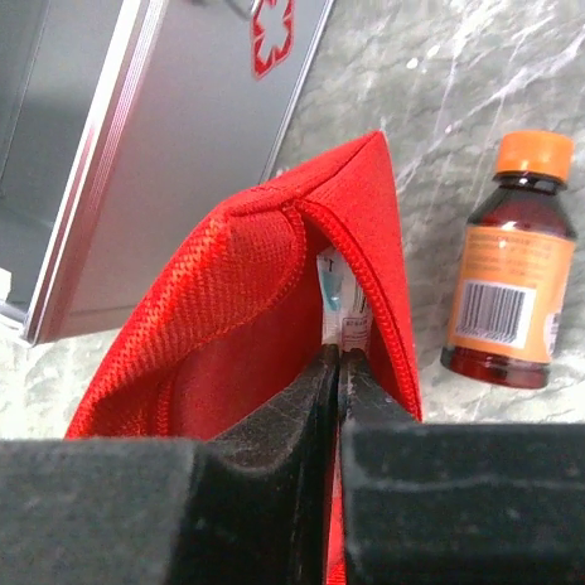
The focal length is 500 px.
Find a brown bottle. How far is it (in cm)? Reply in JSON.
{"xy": [521, 233], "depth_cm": 18.6}
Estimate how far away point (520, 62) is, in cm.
22.1
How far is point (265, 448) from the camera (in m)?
0.076
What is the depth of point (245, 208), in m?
0.096
